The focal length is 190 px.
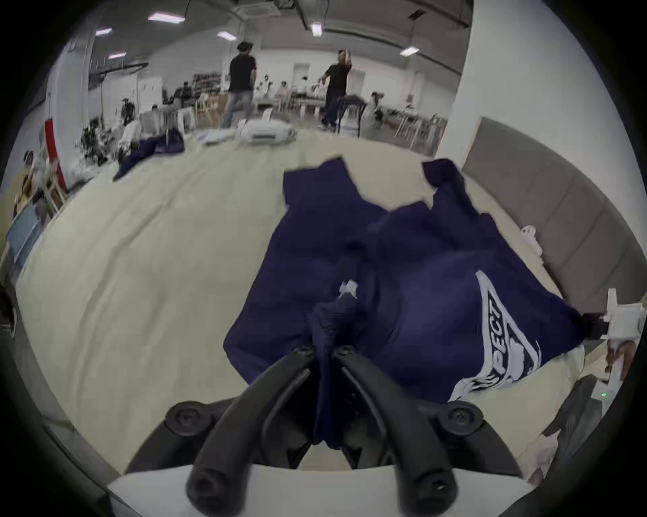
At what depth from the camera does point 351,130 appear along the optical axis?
8.239ft

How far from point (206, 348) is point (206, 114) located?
5.279 meters

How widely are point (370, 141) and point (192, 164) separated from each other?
0.762 m

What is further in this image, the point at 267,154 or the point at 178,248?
the point at 267,154

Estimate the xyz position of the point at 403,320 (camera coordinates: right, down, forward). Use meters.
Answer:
(0.072, 0.056, 0.159)

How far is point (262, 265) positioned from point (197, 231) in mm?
130

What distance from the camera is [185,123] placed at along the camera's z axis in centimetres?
271.7

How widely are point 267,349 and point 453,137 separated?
1.554 meters

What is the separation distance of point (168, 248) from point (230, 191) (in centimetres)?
16.1

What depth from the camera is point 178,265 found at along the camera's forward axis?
198mm

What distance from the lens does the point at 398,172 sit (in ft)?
1.773

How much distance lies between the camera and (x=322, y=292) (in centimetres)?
17.8

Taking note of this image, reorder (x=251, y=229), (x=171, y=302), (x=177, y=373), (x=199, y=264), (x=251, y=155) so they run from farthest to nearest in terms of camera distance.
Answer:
(x=251, y=155) > (x=251, y=229) > (x=199, y=264) > (x=171, y=302) > (x=177, y=373)

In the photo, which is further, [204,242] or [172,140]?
[172,140]

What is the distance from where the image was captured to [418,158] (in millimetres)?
780

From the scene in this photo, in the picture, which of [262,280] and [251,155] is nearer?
[262,280]

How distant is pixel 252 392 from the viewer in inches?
2.33

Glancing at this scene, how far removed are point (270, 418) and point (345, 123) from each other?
3219mm

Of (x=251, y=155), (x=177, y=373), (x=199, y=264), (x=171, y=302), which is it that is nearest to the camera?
(x=177, y=373)

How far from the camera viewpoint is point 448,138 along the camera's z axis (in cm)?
102.5

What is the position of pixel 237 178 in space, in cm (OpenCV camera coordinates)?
(-18.1, -16.9, 35.3)

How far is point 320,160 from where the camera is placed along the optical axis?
479mm

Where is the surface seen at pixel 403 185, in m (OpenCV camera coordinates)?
(0.216, -0.200, 0.468)
